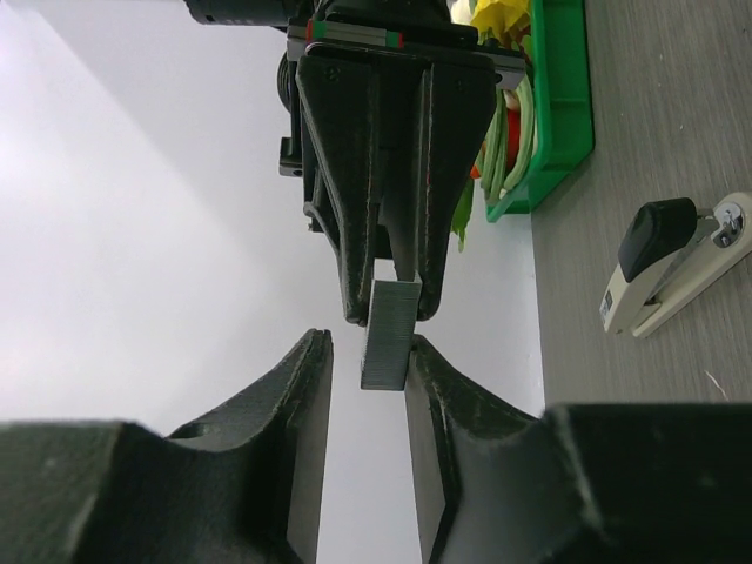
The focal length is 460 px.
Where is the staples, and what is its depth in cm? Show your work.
Pixel: (390, 334)
Opposite edges: (367, 332), (410, 338)
Apparent size = sqrt((410 - 367)**2 + (338 - 332)**2) = 43 px
Actual size ~ 1.2 cm
Depth = focal length * actual size / apparent size = 460 * 1.2 / 43 = 12.8 cm
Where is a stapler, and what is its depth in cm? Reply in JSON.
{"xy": [677, 264], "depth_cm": 31.0}
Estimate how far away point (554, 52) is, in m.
0.481
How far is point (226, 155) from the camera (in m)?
0.713
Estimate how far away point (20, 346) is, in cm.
64.8
